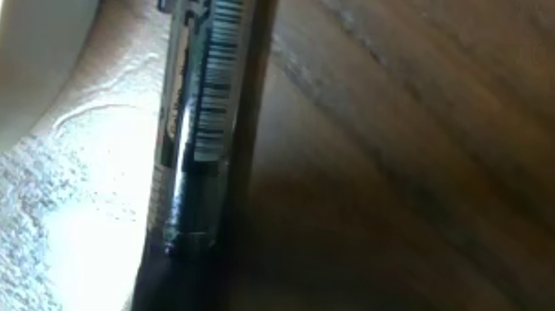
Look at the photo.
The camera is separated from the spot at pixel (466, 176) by 3 in.
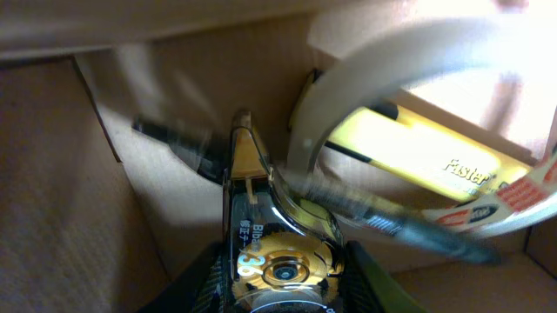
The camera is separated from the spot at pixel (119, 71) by 4 in.
